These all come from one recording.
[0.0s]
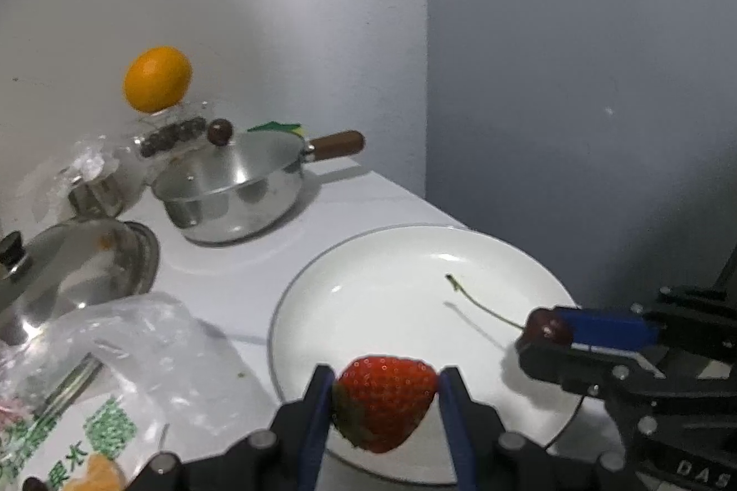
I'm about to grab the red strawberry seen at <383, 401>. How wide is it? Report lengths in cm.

That'd be about 3.1 cm.

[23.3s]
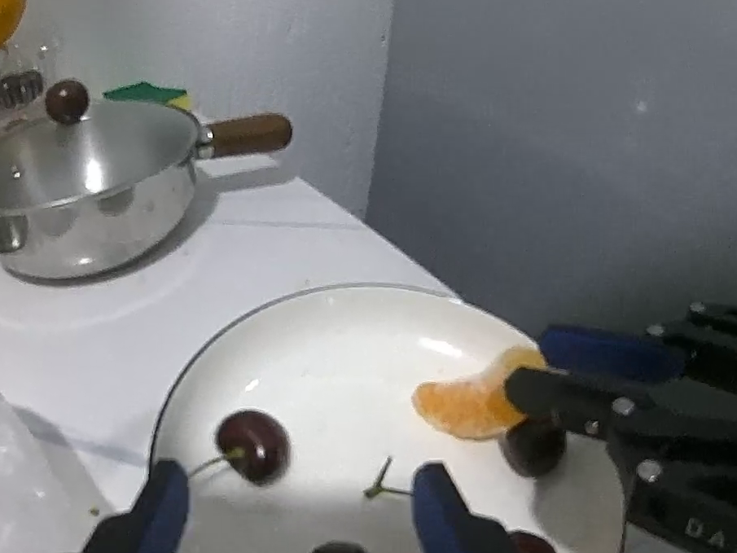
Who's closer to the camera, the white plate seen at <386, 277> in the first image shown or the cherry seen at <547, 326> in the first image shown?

The cherry is nearer.

